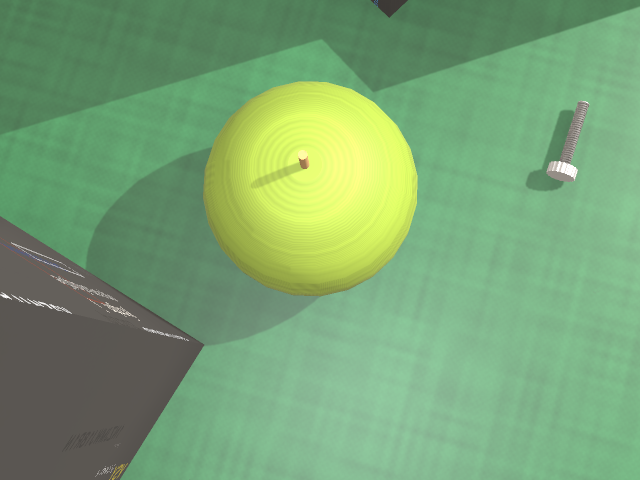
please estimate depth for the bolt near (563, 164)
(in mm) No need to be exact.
276 mm

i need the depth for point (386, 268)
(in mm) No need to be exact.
282 mm

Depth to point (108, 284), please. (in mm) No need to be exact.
282 mm

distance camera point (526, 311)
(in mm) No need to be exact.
278 mm

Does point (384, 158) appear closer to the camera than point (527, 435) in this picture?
yes

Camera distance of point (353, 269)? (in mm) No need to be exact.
238 mm

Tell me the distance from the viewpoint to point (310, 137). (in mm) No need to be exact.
229 mm

